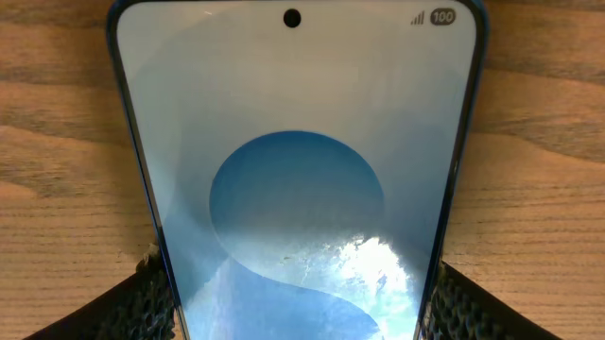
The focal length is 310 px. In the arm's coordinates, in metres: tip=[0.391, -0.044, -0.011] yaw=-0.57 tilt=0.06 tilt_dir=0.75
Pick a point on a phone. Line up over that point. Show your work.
Phone: at (295, 170)
Going straight down, the gripper lands at: (301, 278)
Error right in the image ≈ -0.002 m
Error up in the image ≈ 0.039 m
Image right, in the arm's axes = (cos(yaw), sin(yaw)) = (cos(-0.57), sin(-0.57)) = (0.842, -0.540)
Image up, in the arm's axes = (-sin(yaw), cos(yaw)) = (0.540, 0.842)
Move = error right × image right + error up × image up = -0.002 × (0.842, -0.540) + 0.039 × (0.540, 0.842) = (0.019, 0.034) m
New position = tip + move = (0.391, -0.044) + (0.019, 0.034) = (0.410, -0.010) m
Length of the move = √(0.019² + 0.034²) = 0.039 m
Lined up already (within 0.02 m)? 0.039 ≥ 0.02, so no
